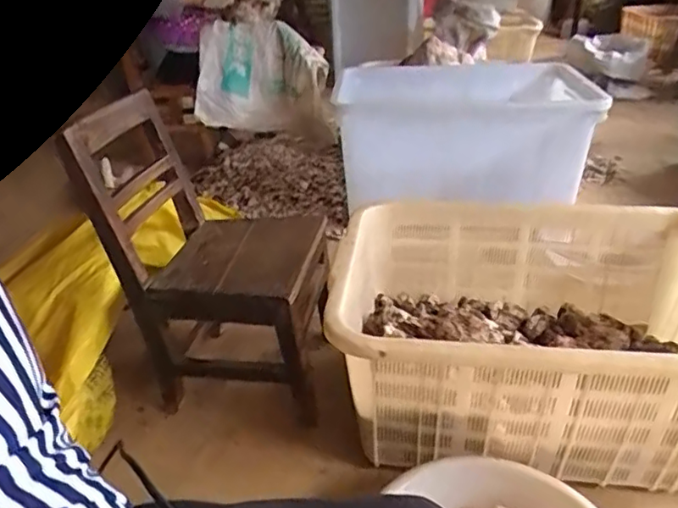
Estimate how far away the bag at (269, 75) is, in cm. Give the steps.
Opposite edges: (198, 74), (328, 73)
True size: about 42.0 cm
Size in the image = sqrt((328 - 198)^2 + (74 - 73)^2) = 130 px
Focal length: about 580 px
Distance from the camera = focal length * true size / size in the image = 580 * 42.0 / 130 = 187.4 cm
